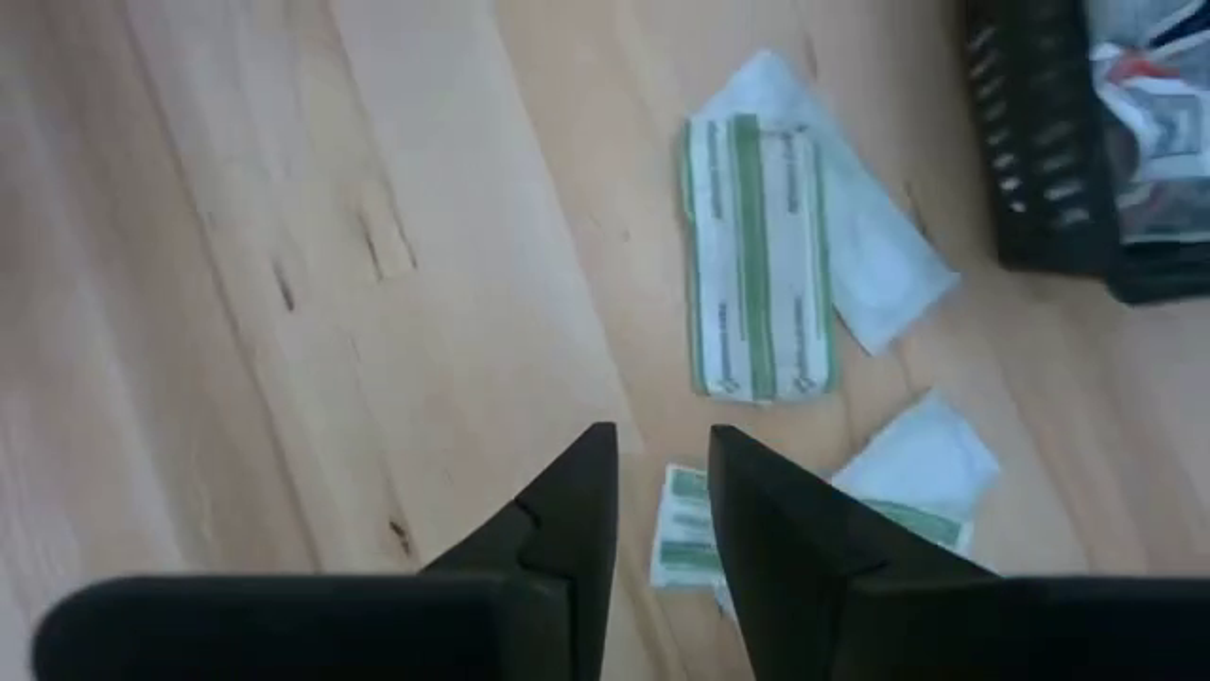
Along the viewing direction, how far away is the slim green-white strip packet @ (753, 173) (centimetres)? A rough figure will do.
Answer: Estimated at 18 cm.
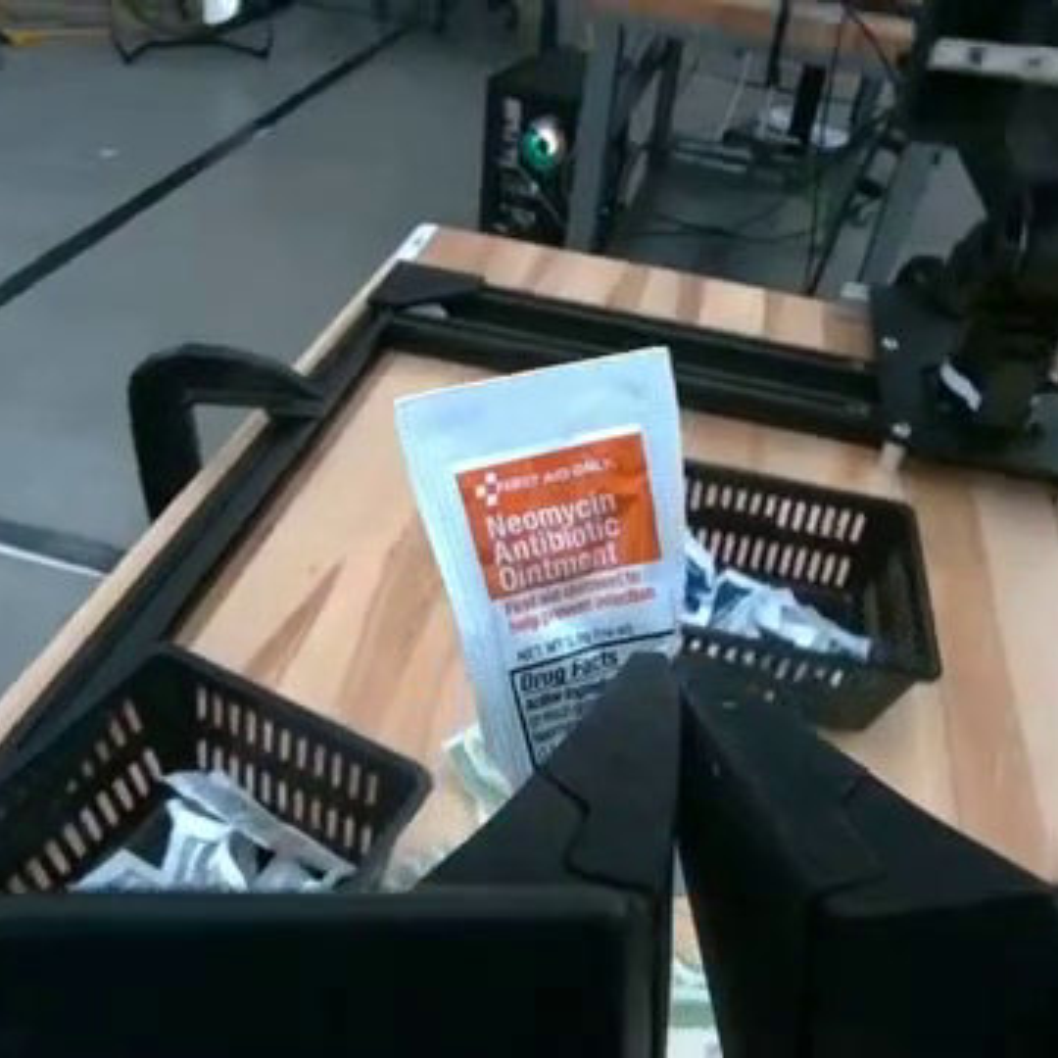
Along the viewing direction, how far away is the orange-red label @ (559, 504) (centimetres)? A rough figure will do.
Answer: Estimated at 12 cm.
